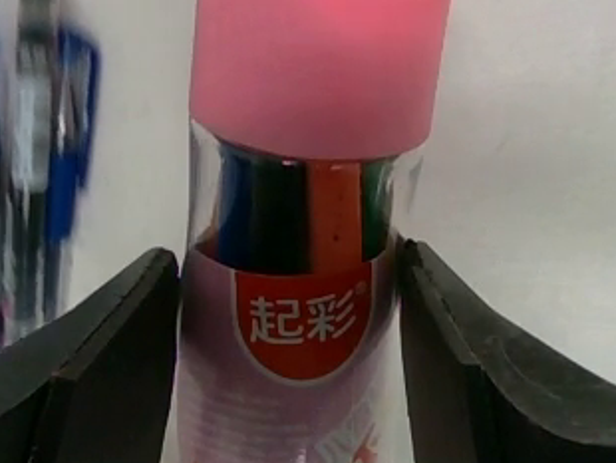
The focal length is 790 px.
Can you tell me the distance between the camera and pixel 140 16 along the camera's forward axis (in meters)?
0.21

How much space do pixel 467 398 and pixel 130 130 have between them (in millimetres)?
167

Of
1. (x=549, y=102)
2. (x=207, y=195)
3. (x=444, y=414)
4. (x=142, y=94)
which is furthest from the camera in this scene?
(x=142, y=94)

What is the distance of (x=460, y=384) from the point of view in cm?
8.7

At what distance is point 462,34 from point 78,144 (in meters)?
0.11

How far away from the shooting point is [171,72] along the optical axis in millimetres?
218

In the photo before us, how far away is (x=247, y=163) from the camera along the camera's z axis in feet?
0.40

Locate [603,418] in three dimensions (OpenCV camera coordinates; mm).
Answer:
(26, 16, 70)

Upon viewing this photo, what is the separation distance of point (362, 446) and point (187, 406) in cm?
3.3

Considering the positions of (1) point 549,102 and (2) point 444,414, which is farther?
(1) point 549,102

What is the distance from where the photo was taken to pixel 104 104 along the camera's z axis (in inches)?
8.90

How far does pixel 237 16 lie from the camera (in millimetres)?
114

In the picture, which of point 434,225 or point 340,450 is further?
point 434,225

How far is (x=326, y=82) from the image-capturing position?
0.374 feet

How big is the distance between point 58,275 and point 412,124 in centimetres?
15.1

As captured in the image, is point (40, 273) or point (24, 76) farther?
point (40, 273)

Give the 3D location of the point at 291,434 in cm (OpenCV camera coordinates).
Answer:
(-0.3, 3.4, 13.8)

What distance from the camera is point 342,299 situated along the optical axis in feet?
0.42

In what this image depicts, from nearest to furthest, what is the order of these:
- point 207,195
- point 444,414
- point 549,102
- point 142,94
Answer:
point 444,414, point 207,195, point 549,102, point 142,94

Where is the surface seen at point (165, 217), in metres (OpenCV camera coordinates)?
(-0.042, -0.004, 0.234)

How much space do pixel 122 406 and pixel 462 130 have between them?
12.8 centimetres

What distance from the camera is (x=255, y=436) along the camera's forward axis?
0.14 metres

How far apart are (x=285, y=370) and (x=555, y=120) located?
0.11m
